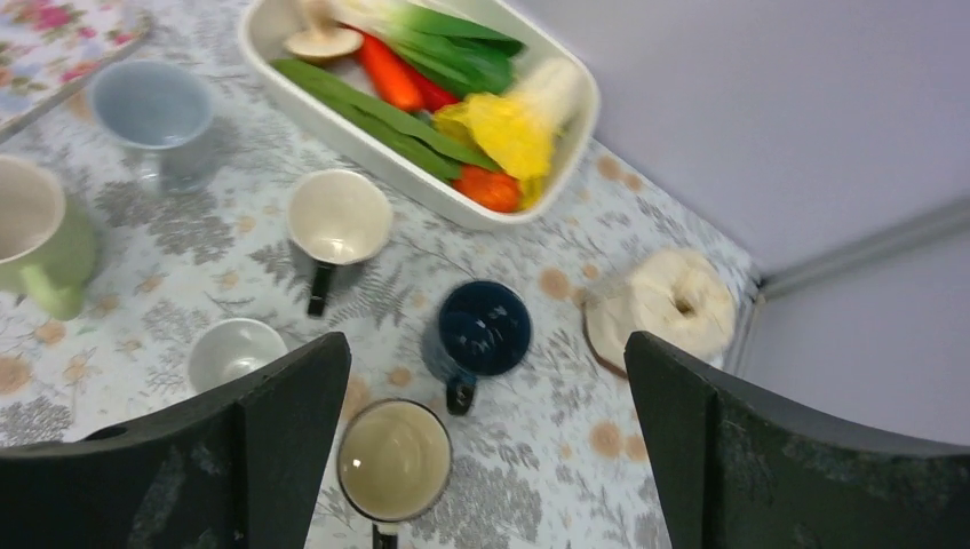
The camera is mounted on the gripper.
* **the beige roll L/R:** right
* **gripper advance to level with the navy mug:** 8 inches
